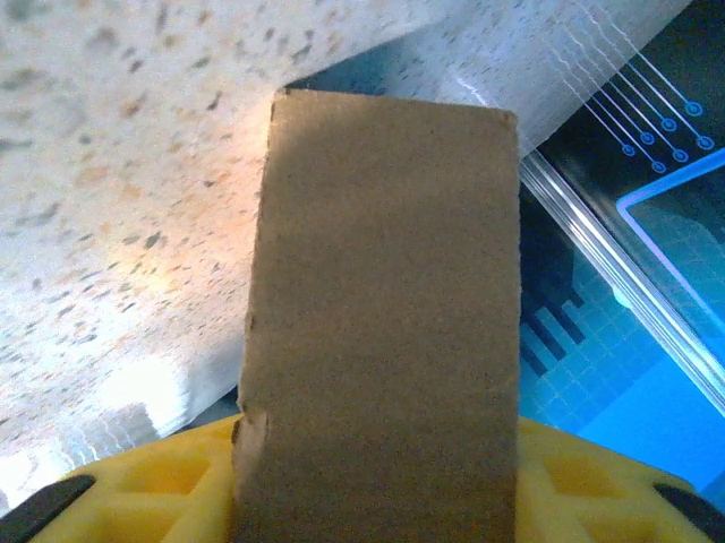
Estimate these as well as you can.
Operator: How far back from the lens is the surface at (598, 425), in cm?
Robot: 71.5
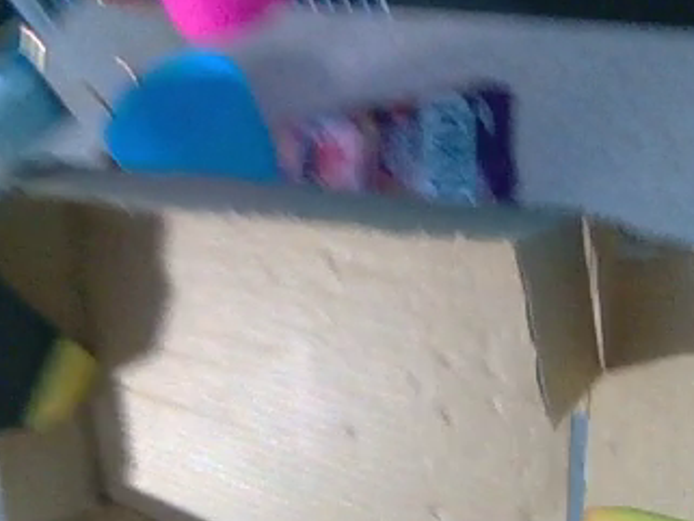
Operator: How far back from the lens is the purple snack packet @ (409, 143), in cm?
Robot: 55.8
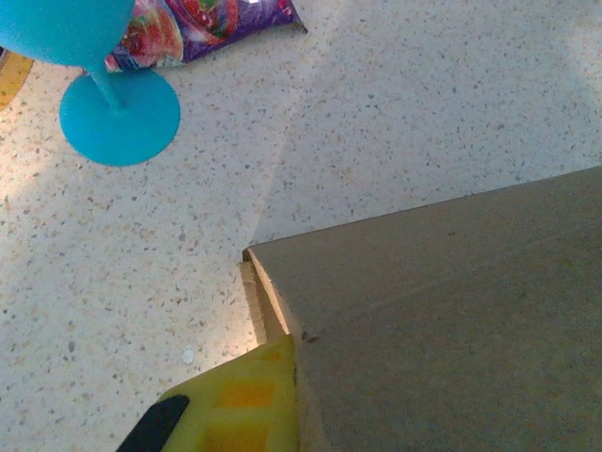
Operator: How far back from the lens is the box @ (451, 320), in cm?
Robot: 8.4
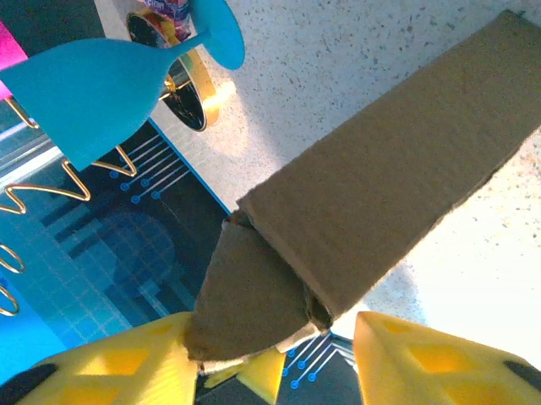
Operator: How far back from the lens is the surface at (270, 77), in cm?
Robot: 28.2
